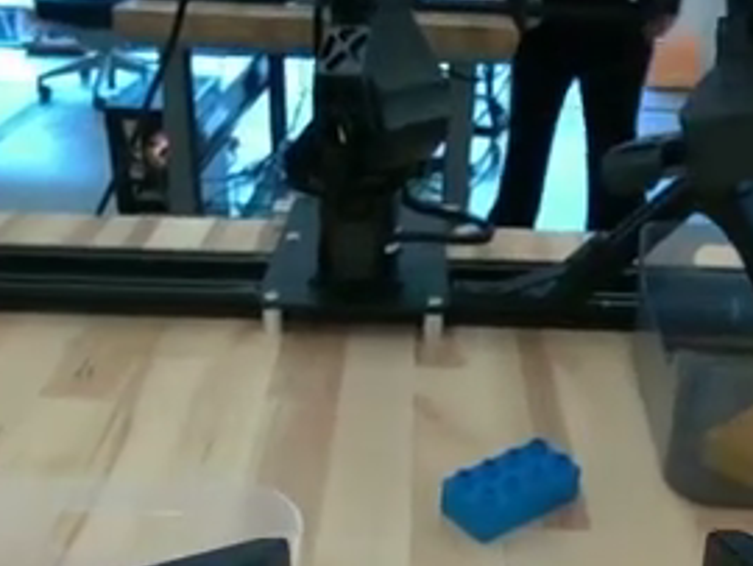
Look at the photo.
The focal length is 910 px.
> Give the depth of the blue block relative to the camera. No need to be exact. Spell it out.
four hundred thirty-eight millimetres
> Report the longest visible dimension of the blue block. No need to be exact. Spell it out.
seventy-one millimetres
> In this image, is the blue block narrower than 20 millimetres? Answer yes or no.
no
